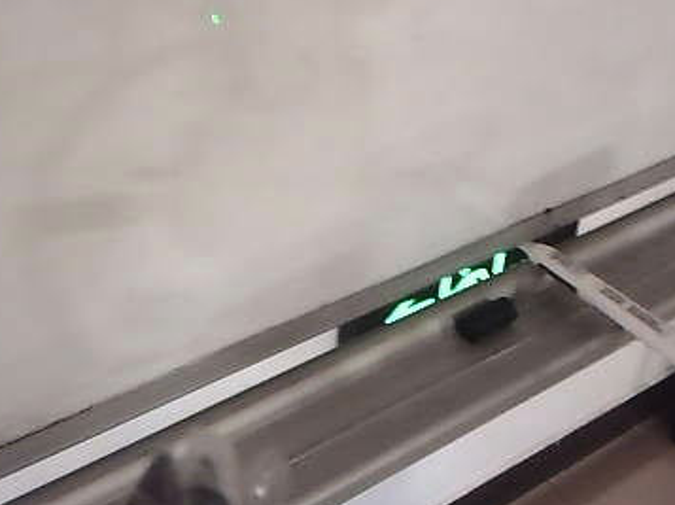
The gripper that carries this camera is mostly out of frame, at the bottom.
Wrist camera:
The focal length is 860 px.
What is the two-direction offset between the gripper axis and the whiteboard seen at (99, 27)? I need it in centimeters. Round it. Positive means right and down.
-5, 3

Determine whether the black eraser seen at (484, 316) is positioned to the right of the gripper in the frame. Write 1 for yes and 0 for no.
1

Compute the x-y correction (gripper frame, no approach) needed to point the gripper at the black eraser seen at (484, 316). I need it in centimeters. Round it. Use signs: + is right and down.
13, 24

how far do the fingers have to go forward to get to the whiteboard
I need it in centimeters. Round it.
20

